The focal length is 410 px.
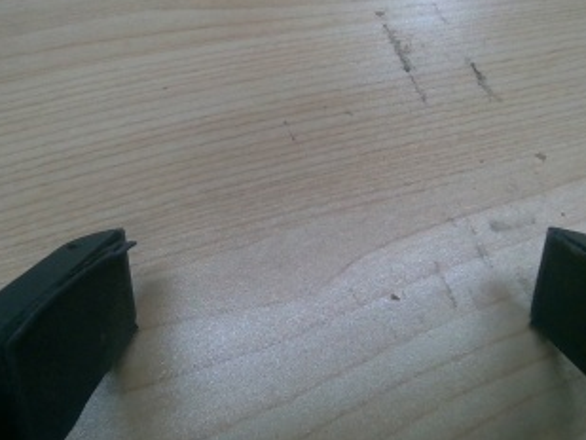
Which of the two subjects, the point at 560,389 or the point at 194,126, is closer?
the point at 560,389

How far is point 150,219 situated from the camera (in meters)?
0.121

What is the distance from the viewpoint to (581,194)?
0.407 feet

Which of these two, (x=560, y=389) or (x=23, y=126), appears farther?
(x=23, y=126)

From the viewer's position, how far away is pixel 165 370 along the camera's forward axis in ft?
0.337

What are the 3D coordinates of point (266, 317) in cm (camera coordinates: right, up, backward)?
(-0.7, -2.6, -11.0)

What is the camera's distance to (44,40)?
0.150 metres

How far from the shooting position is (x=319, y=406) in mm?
101

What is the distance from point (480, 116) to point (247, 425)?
0.121 metres

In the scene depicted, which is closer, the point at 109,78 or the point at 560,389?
the point at 560,389

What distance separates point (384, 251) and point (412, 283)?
0.039ft

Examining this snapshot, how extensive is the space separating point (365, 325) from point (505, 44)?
4.83 inches

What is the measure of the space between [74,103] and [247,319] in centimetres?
9.5

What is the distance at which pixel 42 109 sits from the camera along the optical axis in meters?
0.138

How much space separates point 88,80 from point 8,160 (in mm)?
38

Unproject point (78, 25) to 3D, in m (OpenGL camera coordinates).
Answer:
(-0.081, 0.074, -0.154)

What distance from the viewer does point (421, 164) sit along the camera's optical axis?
13.0cm

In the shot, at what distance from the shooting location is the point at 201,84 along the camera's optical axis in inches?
5.66

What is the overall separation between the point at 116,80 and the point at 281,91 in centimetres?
5.8

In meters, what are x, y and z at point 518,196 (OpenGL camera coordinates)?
(0.068, 0.007, -0.125)

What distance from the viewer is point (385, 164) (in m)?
0.131
